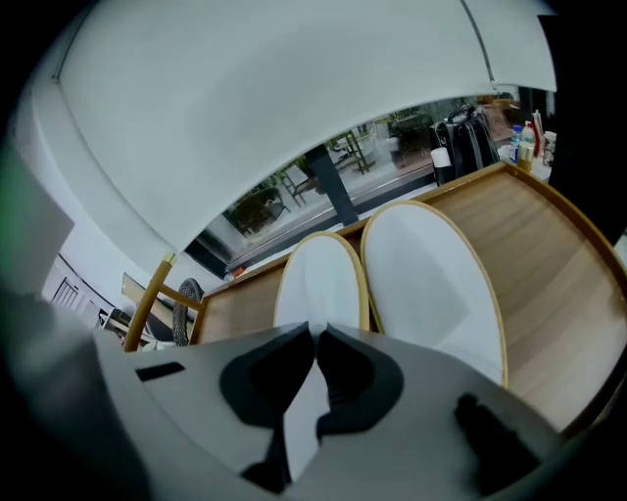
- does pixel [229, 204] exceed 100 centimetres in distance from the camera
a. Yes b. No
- b
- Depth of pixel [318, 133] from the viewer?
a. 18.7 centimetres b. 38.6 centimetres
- b
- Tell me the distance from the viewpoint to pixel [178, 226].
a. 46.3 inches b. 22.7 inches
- b
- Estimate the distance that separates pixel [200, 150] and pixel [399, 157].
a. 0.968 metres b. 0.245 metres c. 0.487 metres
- a
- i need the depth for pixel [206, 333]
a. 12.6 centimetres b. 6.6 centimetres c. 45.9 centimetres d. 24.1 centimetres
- d
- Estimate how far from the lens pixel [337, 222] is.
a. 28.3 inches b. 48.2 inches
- a
